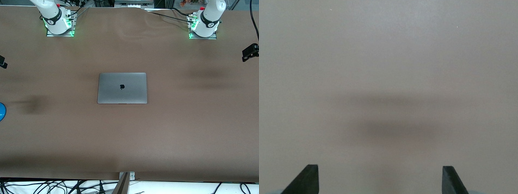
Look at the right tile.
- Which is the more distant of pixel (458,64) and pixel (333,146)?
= pixel (333,146)
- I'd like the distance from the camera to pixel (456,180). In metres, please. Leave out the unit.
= 0.13
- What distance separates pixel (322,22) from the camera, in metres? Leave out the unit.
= 0.55
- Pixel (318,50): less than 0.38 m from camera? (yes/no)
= No
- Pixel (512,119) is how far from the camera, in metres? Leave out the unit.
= 0.57
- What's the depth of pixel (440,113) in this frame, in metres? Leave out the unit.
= 0.58
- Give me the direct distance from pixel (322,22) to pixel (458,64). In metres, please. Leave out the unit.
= 0.37
